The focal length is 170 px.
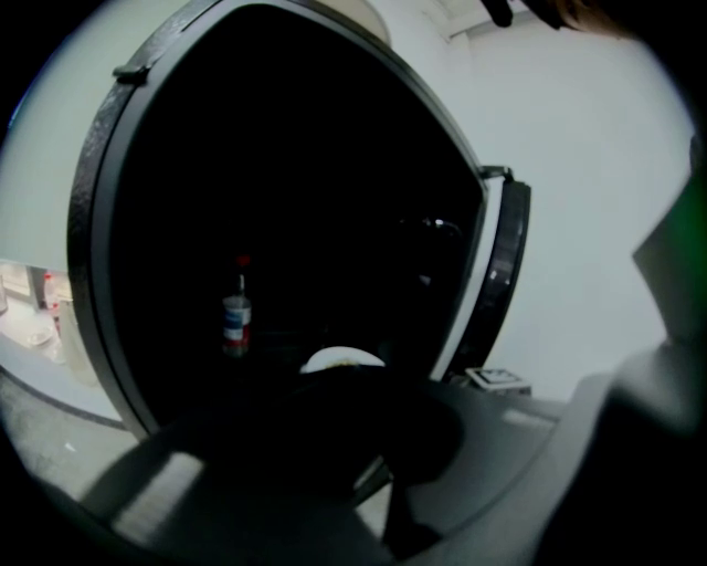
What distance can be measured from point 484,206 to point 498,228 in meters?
0.040

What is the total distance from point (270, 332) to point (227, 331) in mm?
117

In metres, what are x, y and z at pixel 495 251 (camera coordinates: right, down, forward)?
(0.196, -0.044, 0.190)

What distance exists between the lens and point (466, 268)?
0.699 ft

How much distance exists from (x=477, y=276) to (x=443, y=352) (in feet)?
0.414

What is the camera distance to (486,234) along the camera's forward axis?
7.97 inches

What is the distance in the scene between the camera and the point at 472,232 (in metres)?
0.205

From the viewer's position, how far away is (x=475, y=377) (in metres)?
0.151

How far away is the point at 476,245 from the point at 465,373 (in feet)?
0.589

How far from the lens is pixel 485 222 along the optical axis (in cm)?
20.2

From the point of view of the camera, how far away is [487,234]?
20.2 centimetres

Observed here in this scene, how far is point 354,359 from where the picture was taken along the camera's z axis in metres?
0.302

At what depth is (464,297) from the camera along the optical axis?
0.222 meters

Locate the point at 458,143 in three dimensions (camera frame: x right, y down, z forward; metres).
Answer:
(0.112, -0.150, 0.129)

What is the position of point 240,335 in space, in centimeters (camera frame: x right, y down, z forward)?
(-23.5, 10.8, 29.4)

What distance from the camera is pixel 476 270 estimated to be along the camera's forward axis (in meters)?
0.213
